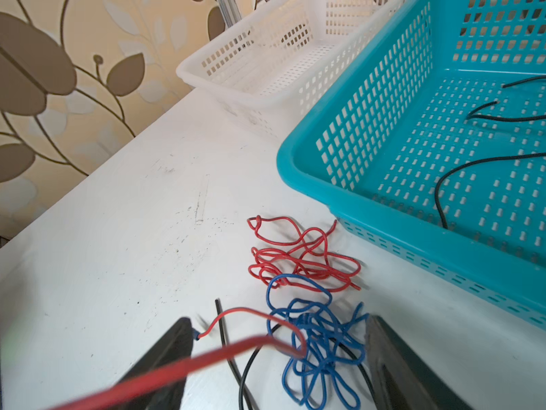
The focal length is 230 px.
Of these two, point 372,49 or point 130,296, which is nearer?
point 372,49

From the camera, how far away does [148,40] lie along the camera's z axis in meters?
0.53

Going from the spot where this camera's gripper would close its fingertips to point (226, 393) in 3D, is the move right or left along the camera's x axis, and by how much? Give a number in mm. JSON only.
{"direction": "left", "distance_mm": 40}

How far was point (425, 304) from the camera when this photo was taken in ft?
0.60

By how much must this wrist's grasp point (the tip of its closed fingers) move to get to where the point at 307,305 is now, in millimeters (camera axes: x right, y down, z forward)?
(29, 33, 107)

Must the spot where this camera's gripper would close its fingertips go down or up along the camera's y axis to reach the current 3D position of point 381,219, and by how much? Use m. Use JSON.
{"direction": "up", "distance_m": 0.042}

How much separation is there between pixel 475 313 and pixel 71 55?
0.71 metres

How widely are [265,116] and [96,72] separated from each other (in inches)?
18.01

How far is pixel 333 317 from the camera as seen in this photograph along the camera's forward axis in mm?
191

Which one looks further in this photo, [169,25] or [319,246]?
[169,25]

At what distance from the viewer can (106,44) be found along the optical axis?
0.48m

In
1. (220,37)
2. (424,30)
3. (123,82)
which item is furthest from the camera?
(123,82)

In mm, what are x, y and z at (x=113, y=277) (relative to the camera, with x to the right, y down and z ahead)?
(-207, 88, 303)

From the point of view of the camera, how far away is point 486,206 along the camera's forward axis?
0.21 m

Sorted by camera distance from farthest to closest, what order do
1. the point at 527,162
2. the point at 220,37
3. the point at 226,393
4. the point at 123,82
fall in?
the point at 123,82 > the point at 220,37 > the point at 527,162 > the point at 226,393

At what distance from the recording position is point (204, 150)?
1.346 feet

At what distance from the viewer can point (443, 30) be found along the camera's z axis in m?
0.30

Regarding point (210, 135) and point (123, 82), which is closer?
point (210, 135)

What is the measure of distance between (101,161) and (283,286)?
564mm

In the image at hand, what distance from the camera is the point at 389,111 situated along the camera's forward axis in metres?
0.26

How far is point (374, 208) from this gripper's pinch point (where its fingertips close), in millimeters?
79

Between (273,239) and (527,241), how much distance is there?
0.22 meters

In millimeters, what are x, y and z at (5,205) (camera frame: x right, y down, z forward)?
(-538, 2, 470)

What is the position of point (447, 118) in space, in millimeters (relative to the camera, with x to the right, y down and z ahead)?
(215, -99, 277)

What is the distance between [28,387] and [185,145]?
358mm

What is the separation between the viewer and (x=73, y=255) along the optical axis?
0.36 m

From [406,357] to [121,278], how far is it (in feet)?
1.08
